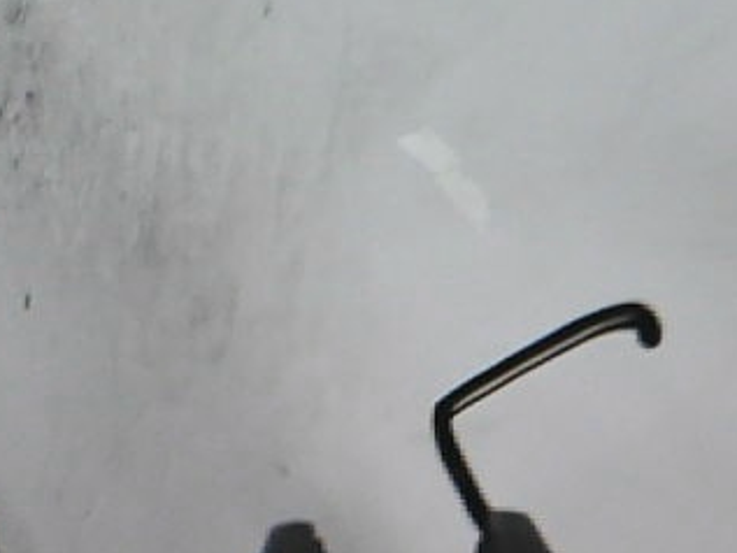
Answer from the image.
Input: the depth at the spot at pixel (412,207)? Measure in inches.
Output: 8.7
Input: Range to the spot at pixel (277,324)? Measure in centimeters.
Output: 23.2
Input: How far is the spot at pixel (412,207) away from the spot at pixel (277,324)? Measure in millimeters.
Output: 37
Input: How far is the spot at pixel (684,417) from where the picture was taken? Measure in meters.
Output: 0.189
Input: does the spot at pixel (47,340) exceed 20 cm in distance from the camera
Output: Yes.
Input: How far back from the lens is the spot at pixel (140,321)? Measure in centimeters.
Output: 25.0
